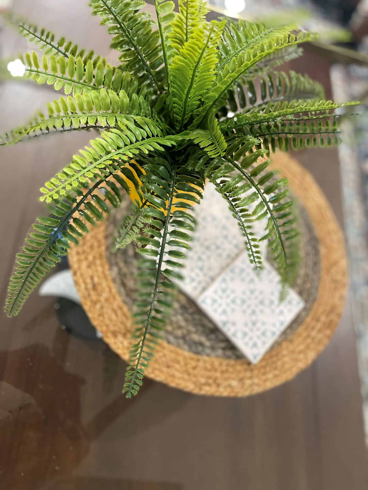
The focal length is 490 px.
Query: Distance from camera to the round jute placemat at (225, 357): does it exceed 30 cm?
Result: Yes.
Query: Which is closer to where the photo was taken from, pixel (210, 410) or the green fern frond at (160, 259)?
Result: green fern frond at (160, 259)
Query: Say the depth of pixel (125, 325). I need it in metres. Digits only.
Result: 0.607
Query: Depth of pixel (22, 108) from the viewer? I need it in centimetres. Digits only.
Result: 74.3
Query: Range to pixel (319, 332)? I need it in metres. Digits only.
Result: 0.712
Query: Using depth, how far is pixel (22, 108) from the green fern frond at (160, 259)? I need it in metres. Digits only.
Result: 0.428
